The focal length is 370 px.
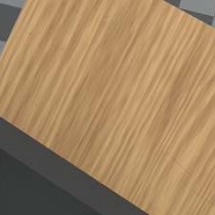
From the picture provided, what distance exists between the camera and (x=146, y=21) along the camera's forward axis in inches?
7.71

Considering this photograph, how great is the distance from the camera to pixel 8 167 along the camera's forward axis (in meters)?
0.20

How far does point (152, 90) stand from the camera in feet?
0.65

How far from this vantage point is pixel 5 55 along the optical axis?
20.4 cm

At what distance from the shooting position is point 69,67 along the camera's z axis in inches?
7.92

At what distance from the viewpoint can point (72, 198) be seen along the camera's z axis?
0.20 metres
